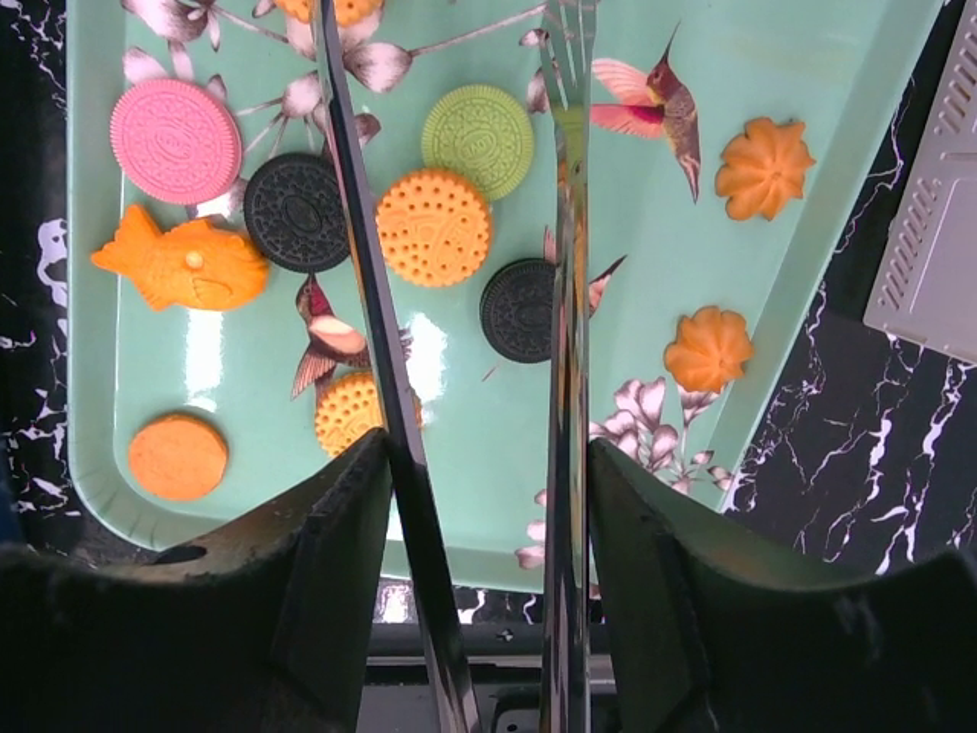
**Would the black cookie seen at [293, 202] survive a crop that discards the right half of the image?**
yes

**After a vertical cut through the gripper's center, which piece, right or left, should I keep to get rid of the black cookie seen at [293, 202]?**
right

**If the image were mirrored left to right before planning, on which side, right or left, would the pink cookie seen at [174, 138] appear?**
right

**Which way must the camera pan, right or left, for the mint-green tray seen at [826, 64] to leave the frame without ever passing the middle?**
left

